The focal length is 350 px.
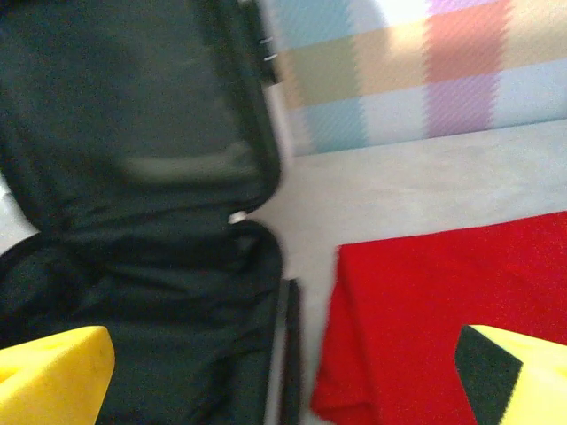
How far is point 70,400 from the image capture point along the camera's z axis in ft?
0.252

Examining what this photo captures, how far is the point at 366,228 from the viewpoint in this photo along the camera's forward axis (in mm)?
448

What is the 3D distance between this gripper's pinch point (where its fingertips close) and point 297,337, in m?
0.232

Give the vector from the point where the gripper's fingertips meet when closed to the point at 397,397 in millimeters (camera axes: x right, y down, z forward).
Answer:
(103, 127, 212)

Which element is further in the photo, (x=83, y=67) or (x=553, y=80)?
(x=553, y=80)

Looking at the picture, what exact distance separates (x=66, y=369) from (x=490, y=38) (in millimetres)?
520

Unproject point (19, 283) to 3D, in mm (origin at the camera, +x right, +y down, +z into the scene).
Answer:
(-325, 88, 431)

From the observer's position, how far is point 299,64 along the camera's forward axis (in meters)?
0.470

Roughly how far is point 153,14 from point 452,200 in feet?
1.298

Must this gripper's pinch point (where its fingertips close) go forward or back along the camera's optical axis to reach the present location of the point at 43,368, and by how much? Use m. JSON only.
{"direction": "back", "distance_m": 0.024}

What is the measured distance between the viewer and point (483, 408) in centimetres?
8.3

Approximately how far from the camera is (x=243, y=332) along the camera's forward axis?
1.117ft

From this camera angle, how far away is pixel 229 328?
379 millimetres

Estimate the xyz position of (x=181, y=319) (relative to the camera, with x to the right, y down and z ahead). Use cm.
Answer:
(-11.5, 12.3, 40.5)

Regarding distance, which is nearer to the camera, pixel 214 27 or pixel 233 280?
pixel 214 27

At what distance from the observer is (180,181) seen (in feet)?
1.338

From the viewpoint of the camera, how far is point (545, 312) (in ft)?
1.040

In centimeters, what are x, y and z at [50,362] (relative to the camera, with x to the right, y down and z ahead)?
(-4.7, 3.1, 7.1)

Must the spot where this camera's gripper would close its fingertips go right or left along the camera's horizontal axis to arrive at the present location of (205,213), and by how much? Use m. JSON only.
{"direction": "left", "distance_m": 0.084}

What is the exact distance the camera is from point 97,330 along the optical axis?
0.287 ft

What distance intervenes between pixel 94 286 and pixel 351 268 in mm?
340

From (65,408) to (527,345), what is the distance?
4.04 inches

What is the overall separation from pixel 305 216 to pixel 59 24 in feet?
1.169

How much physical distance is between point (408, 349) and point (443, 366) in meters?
0.032

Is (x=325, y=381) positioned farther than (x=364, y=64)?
No
